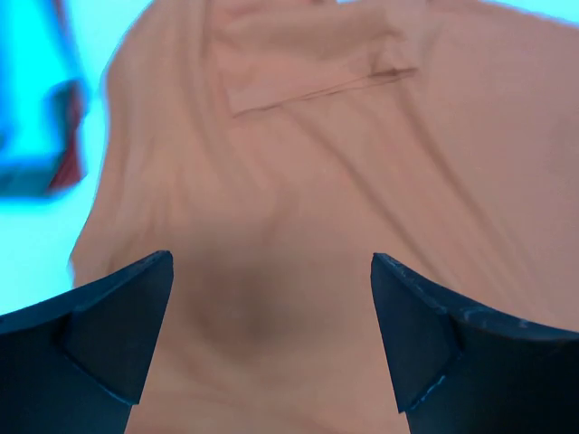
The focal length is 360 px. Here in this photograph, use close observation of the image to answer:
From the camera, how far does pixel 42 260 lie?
26.9 centimetres

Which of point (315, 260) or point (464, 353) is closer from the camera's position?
point (464, 353)

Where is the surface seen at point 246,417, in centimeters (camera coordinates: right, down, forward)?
(-3.0, 16.5, 29.6)

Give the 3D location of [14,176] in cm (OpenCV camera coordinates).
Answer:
(-17.9, -2.9, 23.5)

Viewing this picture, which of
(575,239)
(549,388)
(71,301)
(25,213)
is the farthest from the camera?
(575,239)

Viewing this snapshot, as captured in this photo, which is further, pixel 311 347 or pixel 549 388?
pixel 311 347

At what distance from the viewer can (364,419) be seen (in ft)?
1.010

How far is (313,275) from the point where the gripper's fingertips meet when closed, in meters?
0.152

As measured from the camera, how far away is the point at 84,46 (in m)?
0.263

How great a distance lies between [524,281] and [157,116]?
34.8 centimetres

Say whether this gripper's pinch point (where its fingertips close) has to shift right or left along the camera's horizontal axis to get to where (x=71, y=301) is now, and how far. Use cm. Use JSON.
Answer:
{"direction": "left", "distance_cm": 4.9}

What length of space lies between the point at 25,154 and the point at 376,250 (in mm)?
263

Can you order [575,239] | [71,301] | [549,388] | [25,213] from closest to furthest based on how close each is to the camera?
[549,388], [71,301], [25,213], [575,239]

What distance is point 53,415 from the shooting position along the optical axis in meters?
0.078

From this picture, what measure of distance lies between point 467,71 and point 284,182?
185mm

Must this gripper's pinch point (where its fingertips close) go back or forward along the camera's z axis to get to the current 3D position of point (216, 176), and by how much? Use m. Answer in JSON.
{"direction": "forward", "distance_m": 0.132}

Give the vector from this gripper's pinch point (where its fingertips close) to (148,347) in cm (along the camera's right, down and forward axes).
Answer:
(-4.3, 2.9, -2.3)

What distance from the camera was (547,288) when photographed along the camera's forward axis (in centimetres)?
32.4

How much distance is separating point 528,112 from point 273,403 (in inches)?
13.28

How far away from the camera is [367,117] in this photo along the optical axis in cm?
29.3

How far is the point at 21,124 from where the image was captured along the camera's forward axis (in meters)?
0.216

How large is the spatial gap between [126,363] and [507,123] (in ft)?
1.126

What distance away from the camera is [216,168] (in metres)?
0.281

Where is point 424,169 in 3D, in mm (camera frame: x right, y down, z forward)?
(121, -44, 302)

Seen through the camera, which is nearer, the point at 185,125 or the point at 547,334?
the point at 547,334

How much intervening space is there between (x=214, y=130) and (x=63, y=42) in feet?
0.370

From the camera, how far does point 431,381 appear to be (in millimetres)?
88
